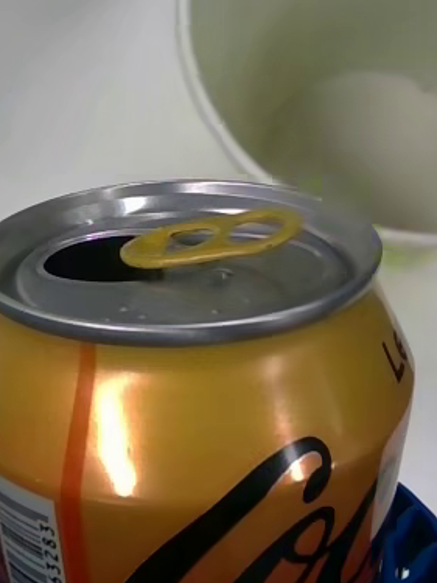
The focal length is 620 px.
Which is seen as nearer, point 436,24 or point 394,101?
point 436,24

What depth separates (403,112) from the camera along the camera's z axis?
47.5 cm

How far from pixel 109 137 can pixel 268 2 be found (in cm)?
21.0

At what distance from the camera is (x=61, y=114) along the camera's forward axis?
0.523 meters

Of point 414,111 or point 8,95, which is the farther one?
point 8,95

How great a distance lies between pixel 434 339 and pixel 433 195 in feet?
0.362

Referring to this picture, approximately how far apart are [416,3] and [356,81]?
93 millimetres

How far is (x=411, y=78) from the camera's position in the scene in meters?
0.467

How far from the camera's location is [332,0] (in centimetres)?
38.1

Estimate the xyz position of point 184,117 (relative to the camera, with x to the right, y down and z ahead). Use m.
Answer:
(-0.029, -0.146, 0.509)

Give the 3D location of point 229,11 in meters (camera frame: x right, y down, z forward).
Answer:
(0.006, -0.146, 0.314)

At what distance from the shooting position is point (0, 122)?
0.527 metres

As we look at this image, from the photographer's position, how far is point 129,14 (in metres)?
0.526

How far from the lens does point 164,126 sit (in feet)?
1.675

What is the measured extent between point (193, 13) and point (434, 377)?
1.064 feet

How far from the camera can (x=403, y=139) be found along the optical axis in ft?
1.561

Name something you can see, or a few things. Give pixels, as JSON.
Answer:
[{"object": "can", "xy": [174, 462]}]
